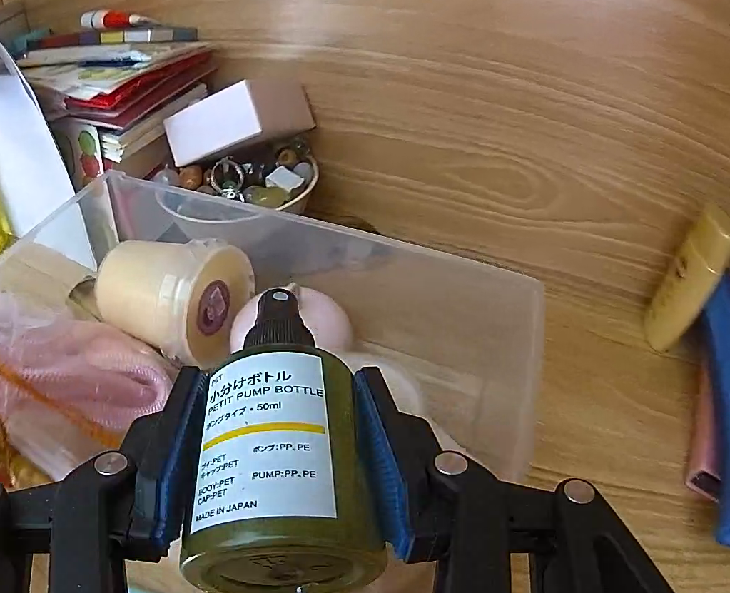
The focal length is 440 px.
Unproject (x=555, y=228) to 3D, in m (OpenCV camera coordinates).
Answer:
(0.136, -0.045, 0.290)

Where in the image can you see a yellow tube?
(685, 278)

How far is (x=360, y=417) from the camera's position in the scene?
9.9 centimetres

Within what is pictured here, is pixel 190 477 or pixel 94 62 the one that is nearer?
pixel 190 477

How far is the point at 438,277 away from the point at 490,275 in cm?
2.5

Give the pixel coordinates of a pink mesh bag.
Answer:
[68,368]

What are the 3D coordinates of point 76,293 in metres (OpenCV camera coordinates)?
(-0.168, 0.000, 0.220)

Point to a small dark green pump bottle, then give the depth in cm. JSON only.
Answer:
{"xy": [277, 460], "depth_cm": 7.7}

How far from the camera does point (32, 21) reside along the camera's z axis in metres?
0.28

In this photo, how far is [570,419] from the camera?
227 millimetres

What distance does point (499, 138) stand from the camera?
0.865 ft

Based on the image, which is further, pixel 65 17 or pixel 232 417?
pixel 65 17

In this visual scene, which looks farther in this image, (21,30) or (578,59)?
(21,30)

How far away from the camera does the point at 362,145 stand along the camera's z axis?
0.974 feet

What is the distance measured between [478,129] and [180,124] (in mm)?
189

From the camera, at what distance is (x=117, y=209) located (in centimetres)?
24.7

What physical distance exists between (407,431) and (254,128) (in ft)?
0.65

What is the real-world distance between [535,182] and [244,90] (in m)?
0.19

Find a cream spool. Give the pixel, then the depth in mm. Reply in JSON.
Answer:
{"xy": [170, 297], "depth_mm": 187}

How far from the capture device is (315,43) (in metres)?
0.26

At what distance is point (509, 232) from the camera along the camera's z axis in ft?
1.00
